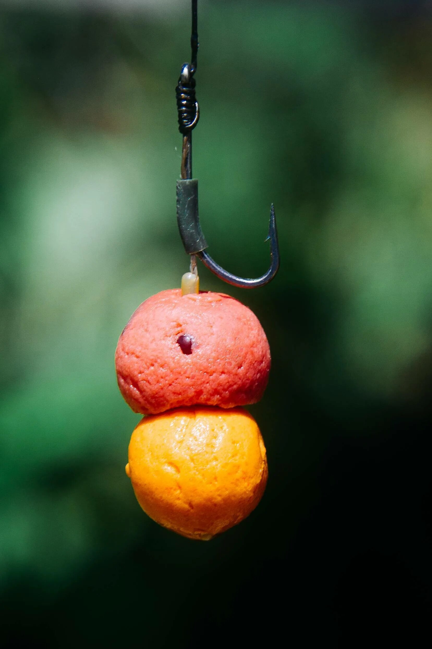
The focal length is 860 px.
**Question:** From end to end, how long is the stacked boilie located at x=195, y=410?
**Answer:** Best guess, 2.5 cm.

